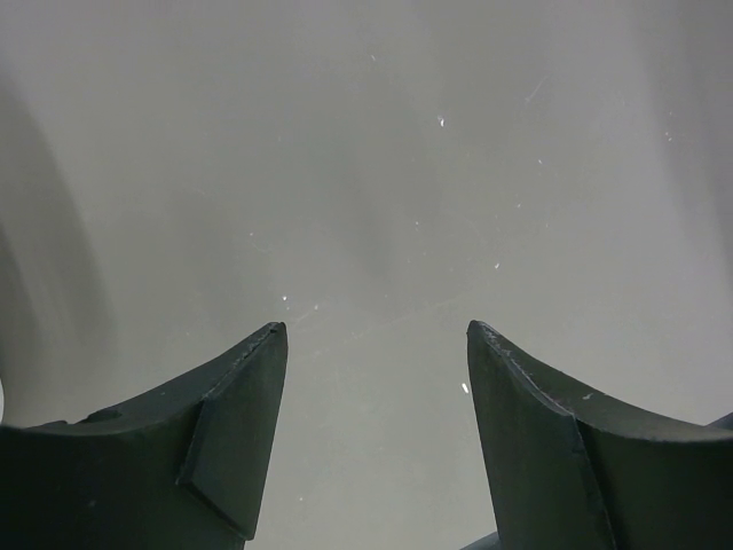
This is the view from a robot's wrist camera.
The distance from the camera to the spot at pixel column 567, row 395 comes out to 0.09 meters.
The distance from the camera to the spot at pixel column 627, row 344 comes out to 0.35 meters.
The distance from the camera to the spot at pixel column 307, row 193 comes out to 0.28 meters.
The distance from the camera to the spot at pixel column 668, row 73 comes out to 0.33 meters.
